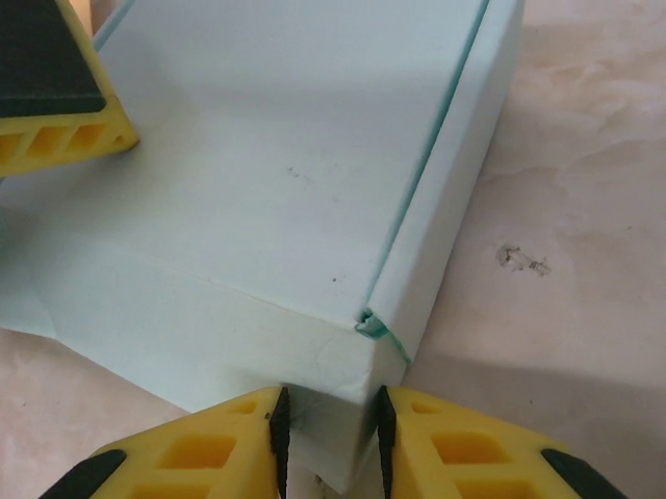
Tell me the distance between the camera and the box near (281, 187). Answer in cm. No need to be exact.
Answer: 10
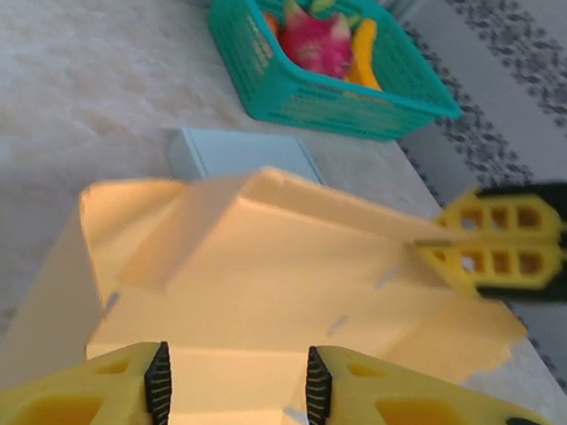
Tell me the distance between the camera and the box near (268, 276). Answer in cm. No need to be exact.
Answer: 23
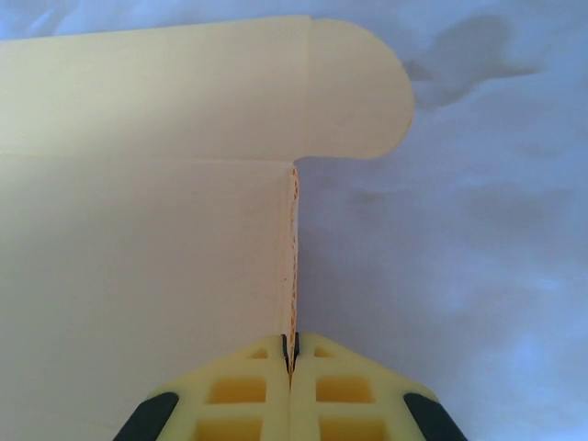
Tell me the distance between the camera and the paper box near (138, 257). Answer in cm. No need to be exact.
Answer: 14
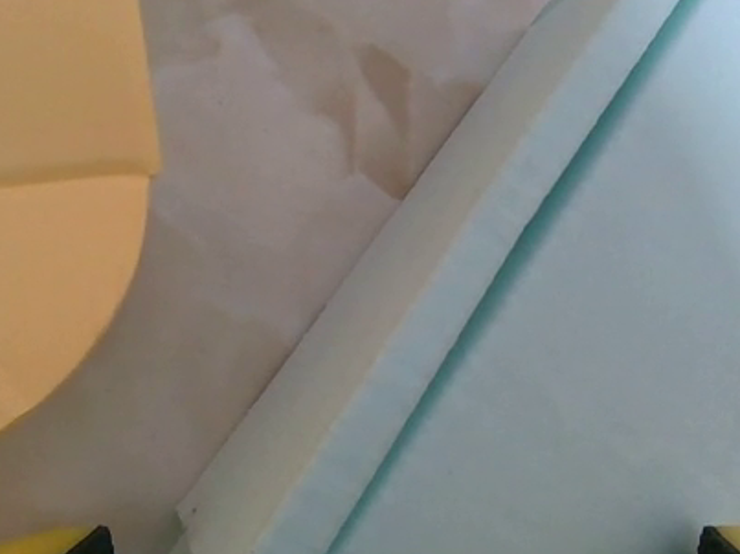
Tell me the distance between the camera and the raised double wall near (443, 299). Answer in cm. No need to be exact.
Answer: 8
